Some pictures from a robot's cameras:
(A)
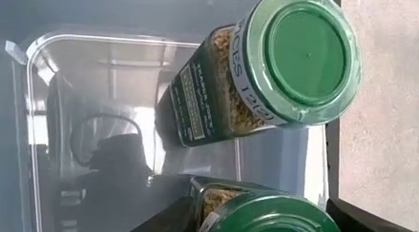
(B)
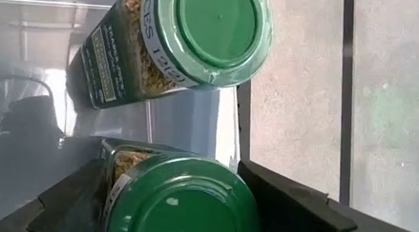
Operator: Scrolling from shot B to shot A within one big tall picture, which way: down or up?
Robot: Up
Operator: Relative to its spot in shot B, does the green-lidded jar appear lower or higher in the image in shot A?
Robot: Lower
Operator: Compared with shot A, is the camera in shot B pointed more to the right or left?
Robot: Right
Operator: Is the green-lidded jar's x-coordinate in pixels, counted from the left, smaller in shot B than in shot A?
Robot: Yes
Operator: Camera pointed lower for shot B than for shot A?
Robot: Yes
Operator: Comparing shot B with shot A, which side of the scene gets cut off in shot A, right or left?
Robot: Right
